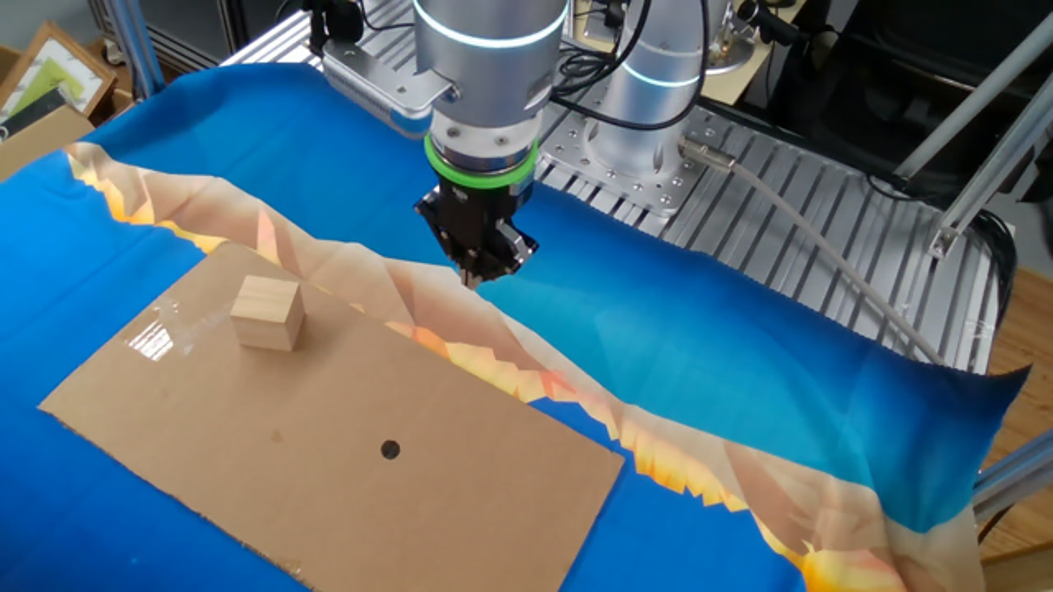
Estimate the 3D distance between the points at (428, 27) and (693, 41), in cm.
59.3
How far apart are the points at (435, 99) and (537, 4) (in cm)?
10.5
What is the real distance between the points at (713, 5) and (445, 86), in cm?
56.8
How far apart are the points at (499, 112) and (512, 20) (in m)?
0.074
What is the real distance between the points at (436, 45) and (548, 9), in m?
0.075
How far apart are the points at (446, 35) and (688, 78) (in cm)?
62.4
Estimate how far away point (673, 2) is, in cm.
92.9
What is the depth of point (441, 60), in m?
0.477
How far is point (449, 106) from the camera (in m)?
0.506
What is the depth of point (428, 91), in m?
0.512
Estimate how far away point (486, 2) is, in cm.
43.0
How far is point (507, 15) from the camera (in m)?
0.440
